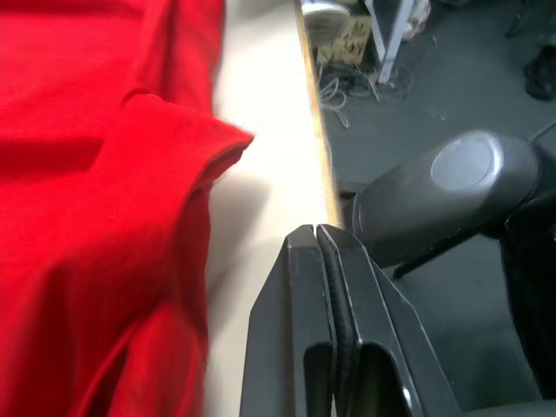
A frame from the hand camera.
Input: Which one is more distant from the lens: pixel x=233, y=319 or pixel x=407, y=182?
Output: Pixel x=407, y=182, I'd say.
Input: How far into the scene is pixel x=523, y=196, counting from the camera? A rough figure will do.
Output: Roughly 289 mm.
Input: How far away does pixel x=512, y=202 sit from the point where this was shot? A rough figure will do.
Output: Its depth is about 291 mm.
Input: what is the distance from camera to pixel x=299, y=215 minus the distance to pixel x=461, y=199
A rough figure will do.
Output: About -182 mm.
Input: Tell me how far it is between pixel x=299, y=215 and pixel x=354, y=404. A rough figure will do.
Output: approx 63 mm
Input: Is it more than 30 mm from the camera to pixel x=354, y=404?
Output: yes
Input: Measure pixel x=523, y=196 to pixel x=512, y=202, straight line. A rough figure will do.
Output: That's roughly 9 mm.
